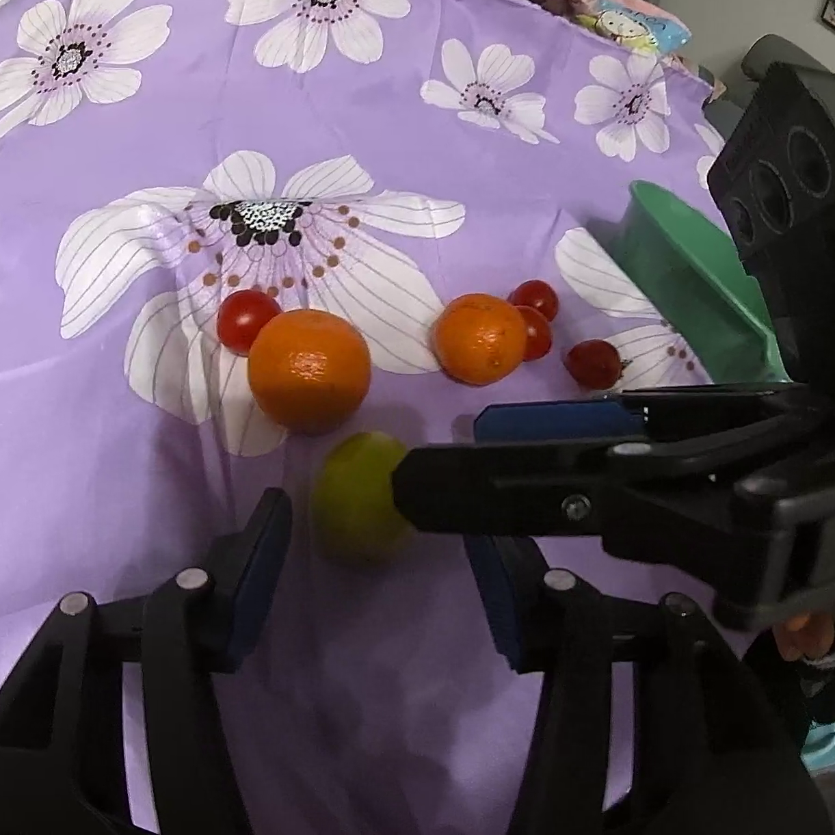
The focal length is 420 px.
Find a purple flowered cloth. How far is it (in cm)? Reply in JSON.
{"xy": [163, 129], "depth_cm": 28.2}
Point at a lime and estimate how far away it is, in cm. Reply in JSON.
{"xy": [357, 521], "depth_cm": 11.6}
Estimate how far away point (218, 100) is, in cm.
32.8
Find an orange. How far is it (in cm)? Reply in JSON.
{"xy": [308, 370], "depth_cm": 13.6}
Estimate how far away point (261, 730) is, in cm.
8.5
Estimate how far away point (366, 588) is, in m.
0.130
